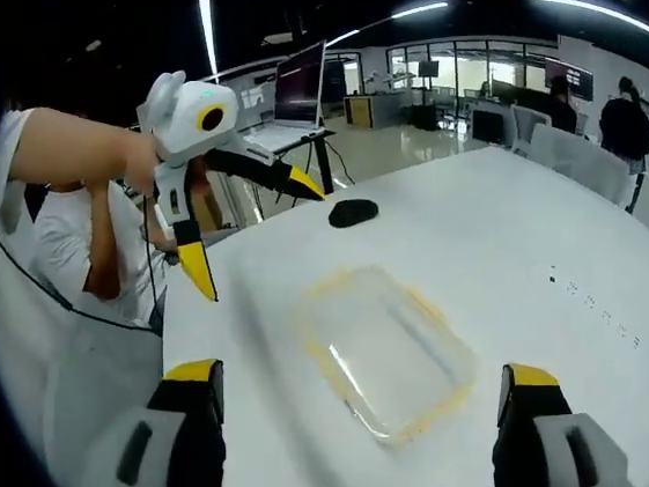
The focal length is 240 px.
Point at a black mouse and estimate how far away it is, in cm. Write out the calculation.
Location: (349, 212)
Edge pixels: (330, 213), (377, 213)
Size in the image = 377 − 330 = 47 px
Actual size ≈ 9.4 cm
Depth = focal length × actual size / size in the image = 240 × 9.4 / 47 = 48.0 cm
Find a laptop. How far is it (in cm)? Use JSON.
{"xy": [299, 85], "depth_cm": 58.2}
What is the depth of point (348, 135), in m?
4.075
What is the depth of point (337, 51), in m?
4.197
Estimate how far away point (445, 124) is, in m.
4.105
